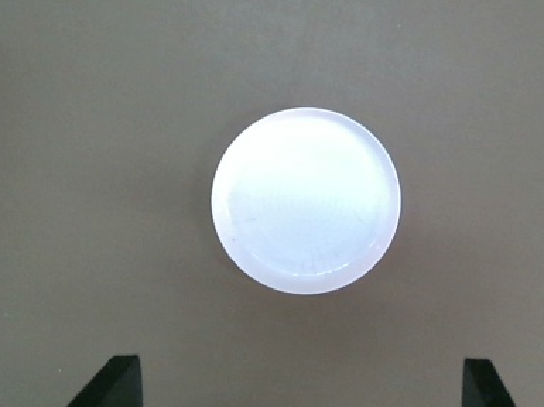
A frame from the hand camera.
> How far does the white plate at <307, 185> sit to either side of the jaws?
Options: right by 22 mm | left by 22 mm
left by 22 mm
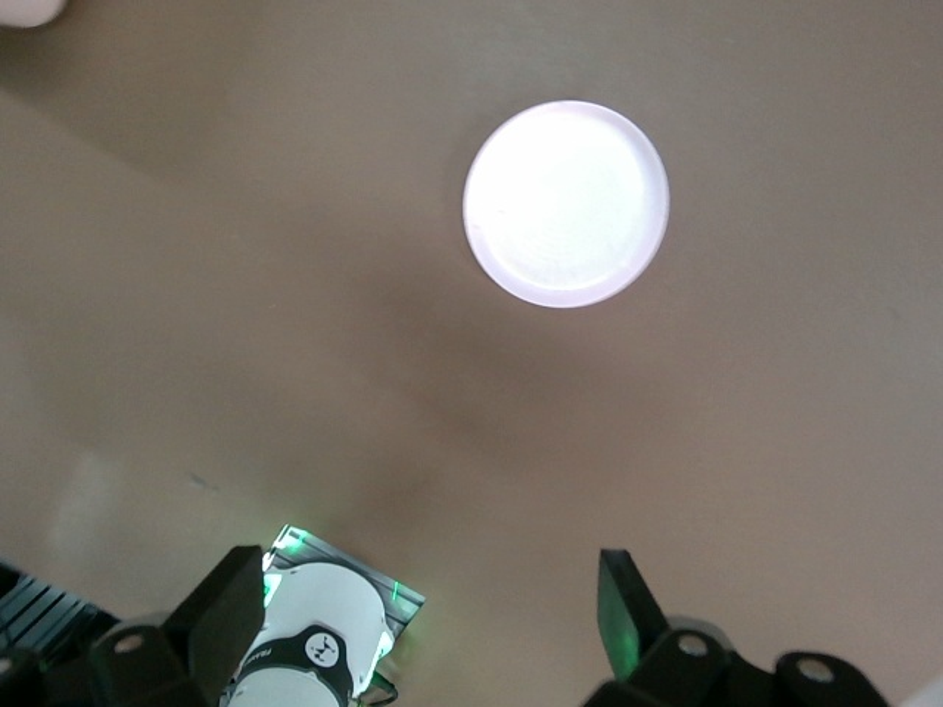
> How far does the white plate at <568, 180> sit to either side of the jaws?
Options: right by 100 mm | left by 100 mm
right by 100 mm
